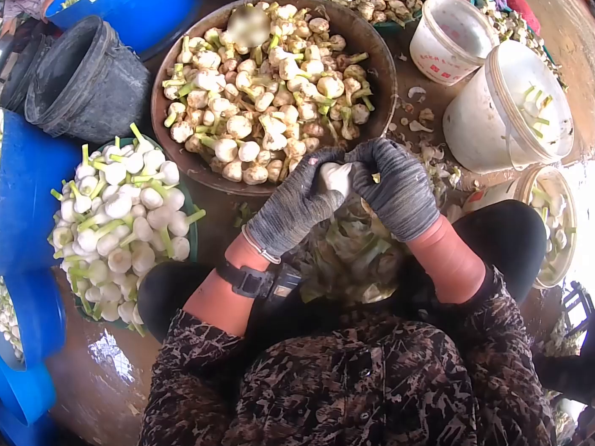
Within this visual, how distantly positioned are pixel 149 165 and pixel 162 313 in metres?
0.37

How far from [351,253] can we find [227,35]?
671 mm

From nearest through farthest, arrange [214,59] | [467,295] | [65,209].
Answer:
[467,295] < [65,209] < [214,59]

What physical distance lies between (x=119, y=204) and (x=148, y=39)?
0.80 meters

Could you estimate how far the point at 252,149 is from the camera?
0.57 m

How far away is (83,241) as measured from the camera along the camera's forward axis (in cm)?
43.1

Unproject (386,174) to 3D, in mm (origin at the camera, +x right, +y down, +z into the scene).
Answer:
(99, -54, 274)

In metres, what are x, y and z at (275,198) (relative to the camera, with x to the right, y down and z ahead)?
(-0.025, -0.027, 0.294)

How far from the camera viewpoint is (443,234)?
277 mm

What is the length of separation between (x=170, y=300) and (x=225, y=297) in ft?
0.37

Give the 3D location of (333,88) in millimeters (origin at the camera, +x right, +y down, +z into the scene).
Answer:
(95, -329, 576)

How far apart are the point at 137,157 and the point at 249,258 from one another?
0.46 metres

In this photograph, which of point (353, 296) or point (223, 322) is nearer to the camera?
point (223, 322)

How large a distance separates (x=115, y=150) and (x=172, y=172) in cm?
18.9

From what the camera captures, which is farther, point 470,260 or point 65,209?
point 65,209

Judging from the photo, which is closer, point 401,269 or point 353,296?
point 401,269

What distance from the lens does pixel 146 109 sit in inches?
25.61

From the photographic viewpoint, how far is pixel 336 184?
298mm

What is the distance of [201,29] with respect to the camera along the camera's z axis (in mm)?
592

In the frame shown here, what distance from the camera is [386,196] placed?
275mm

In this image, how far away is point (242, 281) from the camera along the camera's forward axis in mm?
294

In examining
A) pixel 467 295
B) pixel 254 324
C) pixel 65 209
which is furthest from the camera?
pixel 65 209

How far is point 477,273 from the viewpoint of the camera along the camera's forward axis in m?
0.27
